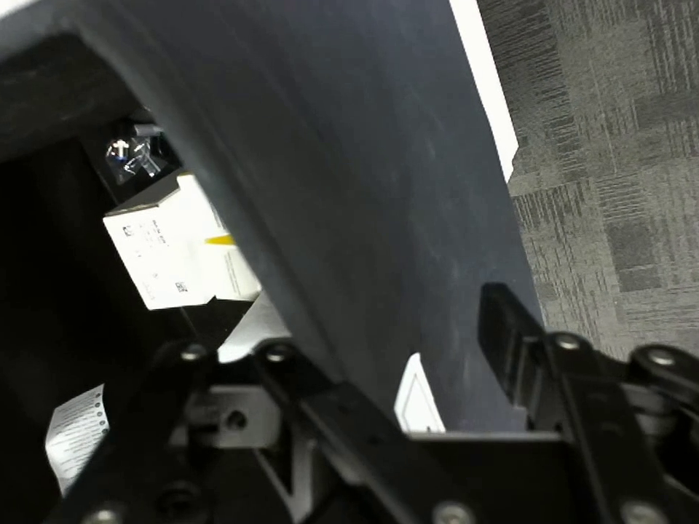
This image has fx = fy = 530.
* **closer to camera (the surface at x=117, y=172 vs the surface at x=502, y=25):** surface at x=117, y=172
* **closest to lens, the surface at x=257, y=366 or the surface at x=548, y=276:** surface at x=257, y=366
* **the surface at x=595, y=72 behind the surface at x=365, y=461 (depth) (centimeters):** 112.2
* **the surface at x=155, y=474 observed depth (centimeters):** 8.3
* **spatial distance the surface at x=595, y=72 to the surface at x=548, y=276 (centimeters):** 53.9
